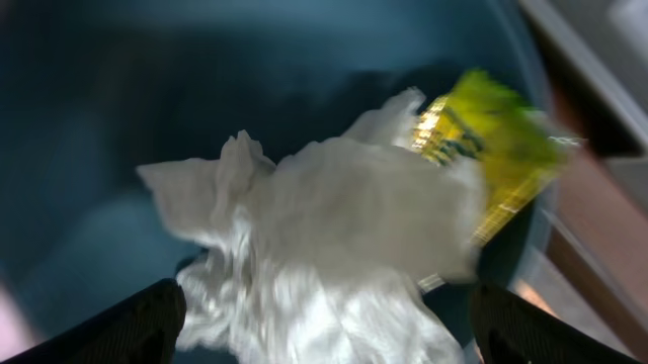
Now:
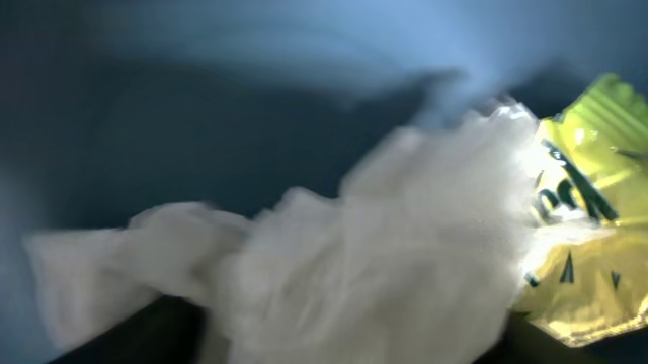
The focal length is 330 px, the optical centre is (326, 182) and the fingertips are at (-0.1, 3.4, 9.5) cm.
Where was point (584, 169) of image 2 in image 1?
[470, 123]
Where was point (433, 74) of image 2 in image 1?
[374, 67]
